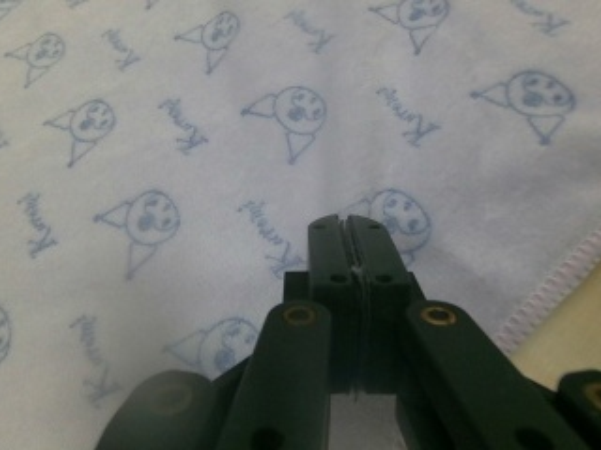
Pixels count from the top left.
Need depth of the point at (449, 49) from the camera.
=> ~14.5 cm
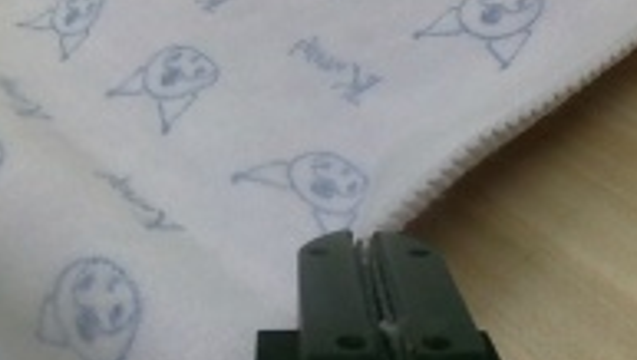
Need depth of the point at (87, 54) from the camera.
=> ~19.3 cm
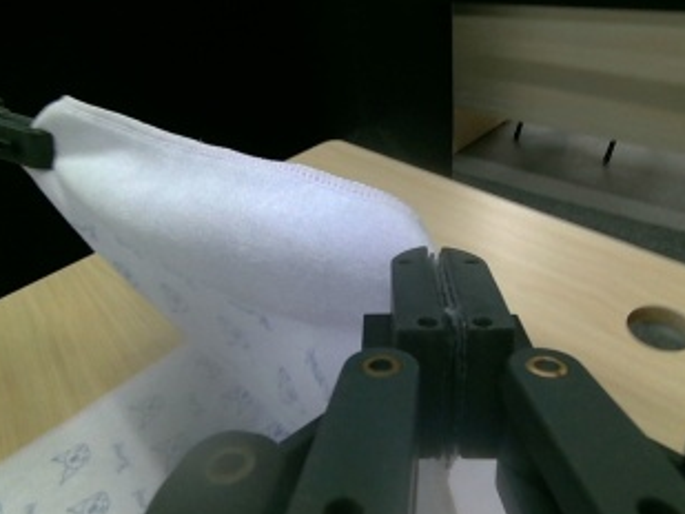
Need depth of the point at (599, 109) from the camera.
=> ~148.5 cm
